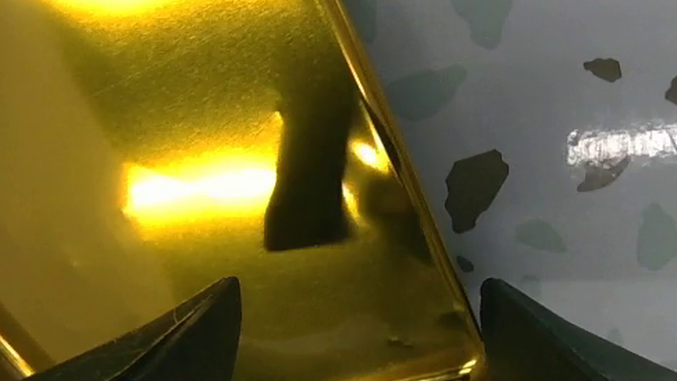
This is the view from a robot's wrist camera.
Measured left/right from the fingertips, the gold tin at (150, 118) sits 6 cm left.
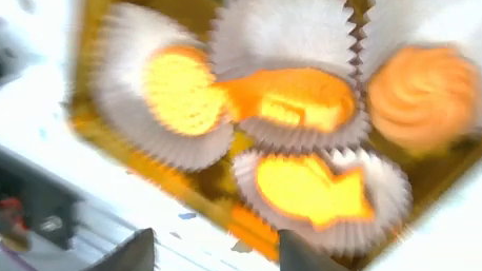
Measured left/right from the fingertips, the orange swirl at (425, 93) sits 8 cm right.
